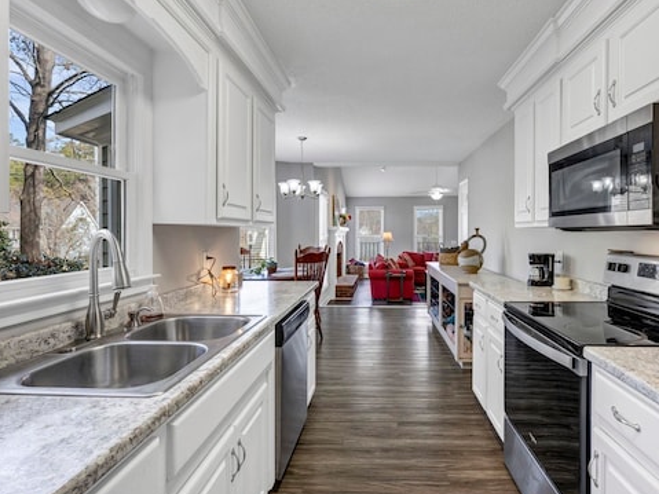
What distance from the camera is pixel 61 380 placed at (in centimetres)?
137

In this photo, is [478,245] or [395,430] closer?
[395,430]

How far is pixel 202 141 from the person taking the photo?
2077mm

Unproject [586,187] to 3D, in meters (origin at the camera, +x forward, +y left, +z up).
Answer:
(1.82, -1.21, 0.28)

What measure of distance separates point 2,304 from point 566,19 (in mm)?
2677

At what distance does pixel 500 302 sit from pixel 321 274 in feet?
9.80

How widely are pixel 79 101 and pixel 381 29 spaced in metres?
1.56

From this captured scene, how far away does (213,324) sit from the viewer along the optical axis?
1964 mm

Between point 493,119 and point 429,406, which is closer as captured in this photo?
point 429,406

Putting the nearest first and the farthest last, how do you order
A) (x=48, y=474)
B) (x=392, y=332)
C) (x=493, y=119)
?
(x=48, y=474), (x=493, y=119), (x=392, y=332)

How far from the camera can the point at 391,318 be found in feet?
19.4

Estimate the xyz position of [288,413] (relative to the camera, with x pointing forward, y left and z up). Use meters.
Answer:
(2.20, 0.20, -0.86)

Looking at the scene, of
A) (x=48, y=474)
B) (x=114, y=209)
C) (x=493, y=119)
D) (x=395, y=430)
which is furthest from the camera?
(x=493, y=119)

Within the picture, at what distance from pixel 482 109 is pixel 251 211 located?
8.01 feet

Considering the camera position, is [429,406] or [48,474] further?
[429,406]

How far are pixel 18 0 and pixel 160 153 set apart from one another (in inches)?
31.8

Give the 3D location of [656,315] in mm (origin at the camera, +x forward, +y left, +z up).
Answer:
(1615, -1384, -291)

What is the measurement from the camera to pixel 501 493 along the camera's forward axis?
198 cm

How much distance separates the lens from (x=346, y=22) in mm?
2266

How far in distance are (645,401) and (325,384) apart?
2689 millimetres

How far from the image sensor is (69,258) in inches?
68.9

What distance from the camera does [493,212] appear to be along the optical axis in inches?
187

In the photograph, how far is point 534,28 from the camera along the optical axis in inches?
87.1
